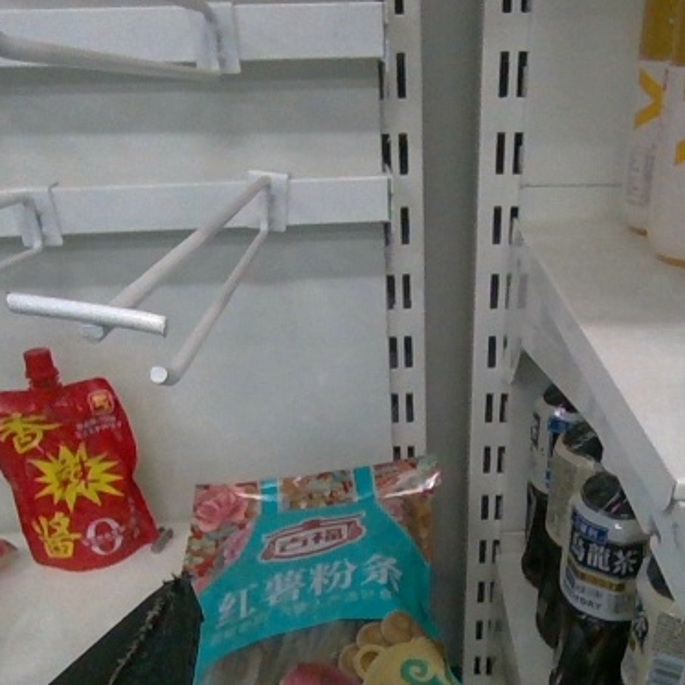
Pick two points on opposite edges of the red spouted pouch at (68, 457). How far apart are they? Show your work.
True size: about 9.3 cm
Edges: (9, 482), (131, 431)
Size in pixels = sqrt((131 - 9)^2 + (482 - 431)^2) = 132 px
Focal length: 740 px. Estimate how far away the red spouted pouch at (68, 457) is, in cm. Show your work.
Depth = focal length * true size / size in pixels = 740 * 9.3 / 132 = 52.1 cm
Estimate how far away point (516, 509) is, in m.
0.66
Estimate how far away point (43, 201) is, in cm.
47.0
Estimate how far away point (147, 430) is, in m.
0.58
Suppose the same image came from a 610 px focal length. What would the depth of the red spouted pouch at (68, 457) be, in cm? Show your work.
Depth = focal length * true size / size in pixels = 610 * 9.3 / 132 = 43.0 cm
